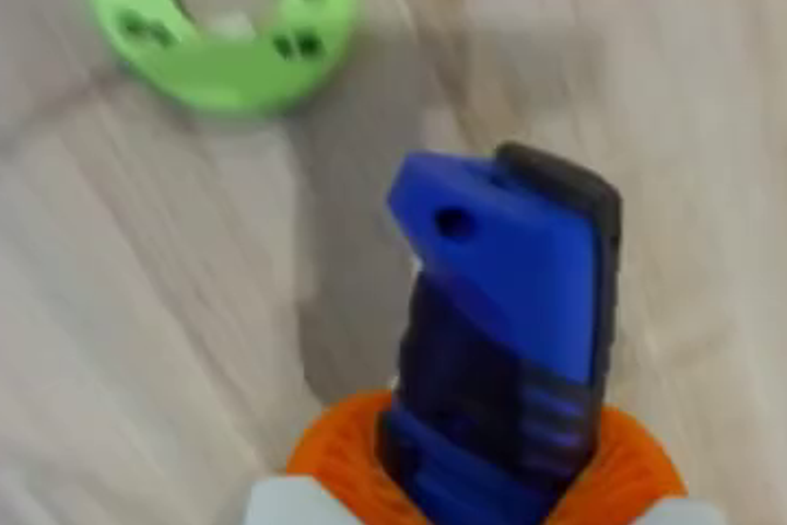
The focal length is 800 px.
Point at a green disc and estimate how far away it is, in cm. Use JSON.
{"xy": [235, 75], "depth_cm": 27.9}
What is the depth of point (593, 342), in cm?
16.5
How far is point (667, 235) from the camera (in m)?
0.37
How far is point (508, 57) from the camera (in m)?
0.32
